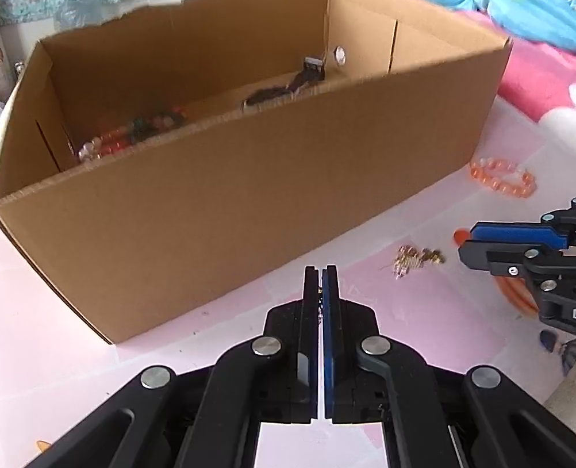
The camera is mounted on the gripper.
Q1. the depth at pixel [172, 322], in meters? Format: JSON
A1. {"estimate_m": 0.19}

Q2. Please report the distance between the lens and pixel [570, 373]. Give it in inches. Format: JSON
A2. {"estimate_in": 6}

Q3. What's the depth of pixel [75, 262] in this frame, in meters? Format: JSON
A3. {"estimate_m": 0.12}

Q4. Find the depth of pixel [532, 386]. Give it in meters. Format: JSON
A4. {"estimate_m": 0.15}

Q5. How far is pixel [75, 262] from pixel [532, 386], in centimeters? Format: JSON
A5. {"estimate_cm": 23}

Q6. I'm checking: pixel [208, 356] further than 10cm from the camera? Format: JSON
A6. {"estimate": true}

